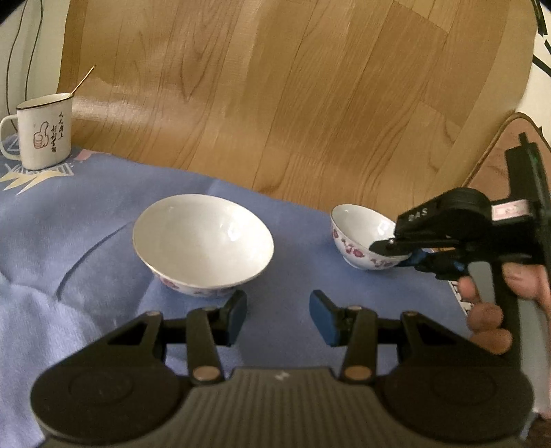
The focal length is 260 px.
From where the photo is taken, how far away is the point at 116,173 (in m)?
0.231

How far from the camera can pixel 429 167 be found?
1.100 feet

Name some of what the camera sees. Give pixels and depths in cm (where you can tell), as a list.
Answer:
- blue cloth (68, 223): 15.4 cm
- large bowl (203, 241): 18.3 cm
- mug (43, 132)

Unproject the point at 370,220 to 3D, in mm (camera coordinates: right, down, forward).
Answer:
(97, -18, 271)

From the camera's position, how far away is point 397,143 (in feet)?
1.051

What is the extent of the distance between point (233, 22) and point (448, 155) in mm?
357

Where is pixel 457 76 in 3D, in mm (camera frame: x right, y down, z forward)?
(244, -223, 241)

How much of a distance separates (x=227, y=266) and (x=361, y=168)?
0.831 feet

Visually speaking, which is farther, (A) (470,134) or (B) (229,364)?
(A) (470,134)

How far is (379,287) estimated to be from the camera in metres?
0.229

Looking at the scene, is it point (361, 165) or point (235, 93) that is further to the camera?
point (361, 165)

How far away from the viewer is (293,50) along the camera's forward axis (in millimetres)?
256

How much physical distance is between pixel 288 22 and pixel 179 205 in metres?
0.259

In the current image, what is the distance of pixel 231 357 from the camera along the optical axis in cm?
13.5

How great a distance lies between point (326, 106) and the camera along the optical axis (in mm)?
298

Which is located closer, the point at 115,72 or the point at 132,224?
the point at 132,224

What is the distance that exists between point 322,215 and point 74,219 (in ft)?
0.849

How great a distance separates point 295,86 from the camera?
285 mm
